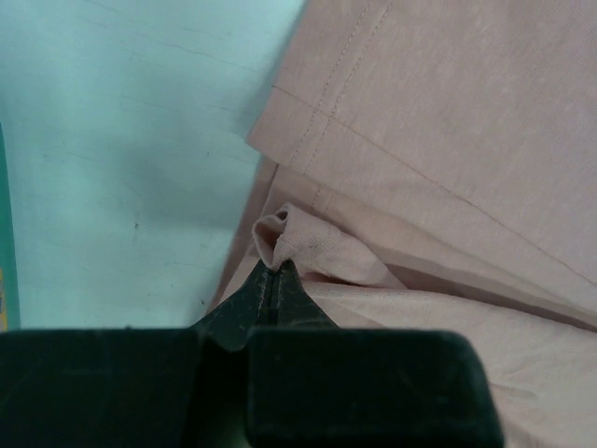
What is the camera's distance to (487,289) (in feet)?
0.596

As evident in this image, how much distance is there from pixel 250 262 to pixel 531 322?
0.479 feet

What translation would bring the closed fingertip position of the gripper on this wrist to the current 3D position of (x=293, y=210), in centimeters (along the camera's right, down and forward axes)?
(0.6, -2.4, -0.1)

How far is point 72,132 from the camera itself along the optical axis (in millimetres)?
144

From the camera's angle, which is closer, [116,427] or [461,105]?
[116,427]

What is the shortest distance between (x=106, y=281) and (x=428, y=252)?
154mm

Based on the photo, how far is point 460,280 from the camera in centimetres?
17.9

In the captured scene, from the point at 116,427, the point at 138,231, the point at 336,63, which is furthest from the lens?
the point at 138,231

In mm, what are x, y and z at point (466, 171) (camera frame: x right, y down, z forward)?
(74, -24, 154)

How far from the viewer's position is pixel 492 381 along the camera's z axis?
0.200m

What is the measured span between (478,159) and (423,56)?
49 millimetres

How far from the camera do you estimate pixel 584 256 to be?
176mm

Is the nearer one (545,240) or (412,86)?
(412,86)

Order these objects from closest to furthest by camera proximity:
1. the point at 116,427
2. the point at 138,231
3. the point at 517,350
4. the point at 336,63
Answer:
the point at 116,427 < the point at 336,63 < the point at 138,231 < the point at 517,350

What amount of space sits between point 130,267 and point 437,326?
0.151 metres

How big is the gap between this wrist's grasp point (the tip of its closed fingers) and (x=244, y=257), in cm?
2.6

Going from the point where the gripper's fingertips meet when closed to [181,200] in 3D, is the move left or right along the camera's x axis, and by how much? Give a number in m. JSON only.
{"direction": "left", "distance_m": 0.042}

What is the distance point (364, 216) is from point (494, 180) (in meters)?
0.058

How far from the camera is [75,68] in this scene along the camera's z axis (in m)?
0.134

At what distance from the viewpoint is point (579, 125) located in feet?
0.487

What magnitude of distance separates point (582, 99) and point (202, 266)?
0.572 feet

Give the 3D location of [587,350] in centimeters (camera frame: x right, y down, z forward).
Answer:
(16.0, 6.6, 19.6)

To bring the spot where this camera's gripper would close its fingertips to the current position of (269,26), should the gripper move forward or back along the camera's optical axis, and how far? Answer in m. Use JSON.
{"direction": "back", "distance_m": 0.019}

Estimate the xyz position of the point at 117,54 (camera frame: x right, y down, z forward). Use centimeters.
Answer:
(-6.4, -6.3, 13.2)

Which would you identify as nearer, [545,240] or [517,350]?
[545,240]

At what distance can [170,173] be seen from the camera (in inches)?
6.00

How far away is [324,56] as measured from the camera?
134mm
